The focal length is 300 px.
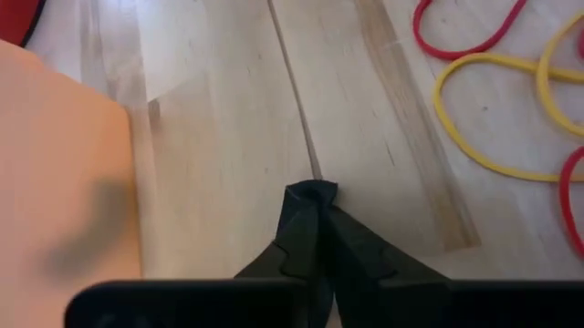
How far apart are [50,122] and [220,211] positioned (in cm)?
8.4

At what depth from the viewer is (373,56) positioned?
0.371 ft

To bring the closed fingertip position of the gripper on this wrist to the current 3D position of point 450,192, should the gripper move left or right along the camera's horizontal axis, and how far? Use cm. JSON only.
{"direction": "right", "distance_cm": 4.0}

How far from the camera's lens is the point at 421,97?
0.103 m

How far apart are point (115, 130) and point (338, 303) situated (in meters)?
0.145

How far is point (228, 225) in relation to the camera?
0.428ft

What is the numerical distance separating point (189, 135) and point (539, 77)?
0.463 ft

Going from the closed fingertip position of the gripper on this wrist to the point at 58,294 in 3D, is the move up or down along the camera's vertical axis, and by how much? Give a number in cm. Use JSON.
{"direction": "down", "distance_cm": 3.0}

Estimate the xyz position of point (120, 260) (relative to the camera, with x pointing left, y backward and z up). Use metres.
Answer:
(0.083, -0.141, -0.045)

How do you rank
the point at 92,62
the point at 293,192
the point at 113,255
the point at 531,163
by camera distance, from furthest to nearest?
1. the point at 92,62
2. the point at 113,255
3. the point at 293,192
4. the point at 531,163

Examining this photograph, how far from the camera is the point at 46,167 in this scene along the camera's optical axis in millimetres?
121

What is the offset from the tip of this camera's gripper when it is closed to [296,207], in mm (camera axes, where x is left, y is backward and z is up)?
(10, -2, 4)

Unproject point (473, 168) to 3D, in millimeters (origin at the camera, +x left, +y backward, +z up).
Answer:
(-57, -93, 0)

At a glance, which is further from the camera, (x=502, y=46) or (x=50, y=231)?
(x=50, y=231)

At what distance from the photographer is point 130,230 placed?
15.0cm

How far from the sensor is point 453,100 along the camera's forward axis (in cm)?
9.9

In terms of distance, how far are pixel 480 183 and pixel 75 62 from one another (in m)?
0.255

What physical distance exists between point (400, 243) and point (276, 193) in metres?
0.051

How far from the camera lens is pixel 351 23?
11.9cm

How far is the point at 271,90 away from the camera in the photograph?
0.131 m

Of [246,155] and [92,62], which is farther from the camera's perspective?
[92,62]

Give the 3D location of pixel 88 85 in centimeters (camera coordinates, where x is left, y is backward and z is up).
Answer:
(13.7, -19.5, 5.4)

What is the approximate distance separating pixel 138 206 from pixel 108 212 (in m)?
0.017

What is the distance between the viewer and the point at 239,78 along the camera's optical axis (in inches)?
5.52

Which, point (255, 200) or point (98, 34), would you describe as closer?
point (255, 200)

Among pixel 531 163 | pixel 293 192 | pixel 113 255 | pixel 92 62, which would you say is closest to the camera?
pixel 531 163

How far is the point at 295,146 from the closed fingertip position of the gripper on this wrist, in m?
0.032
